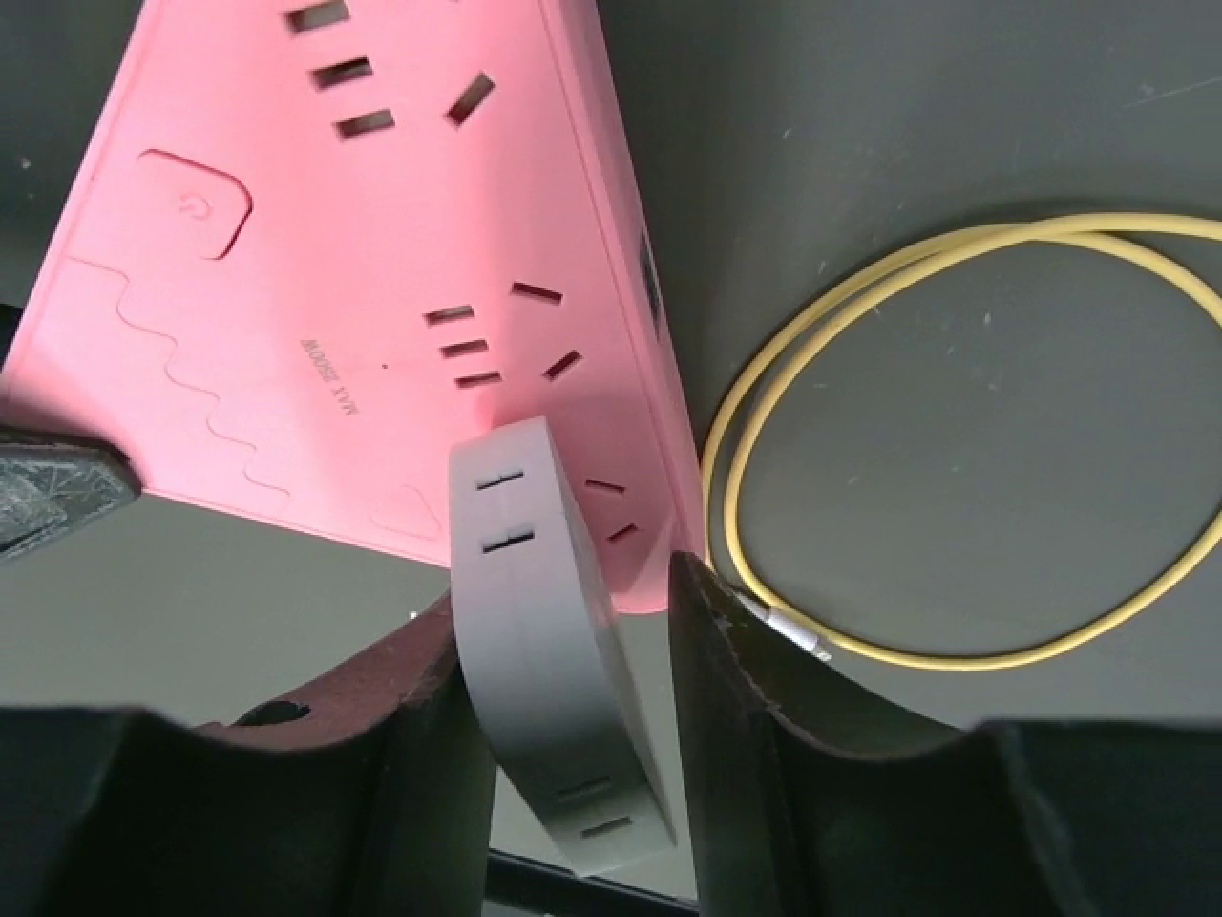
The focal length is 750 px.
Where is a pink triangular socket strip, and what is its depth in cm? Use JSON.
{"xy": [350, 247], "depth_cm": 10.7}
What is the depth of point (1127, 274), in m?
0.139
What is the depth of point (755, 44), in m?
0.126
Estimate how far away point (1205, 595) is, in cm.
17.8
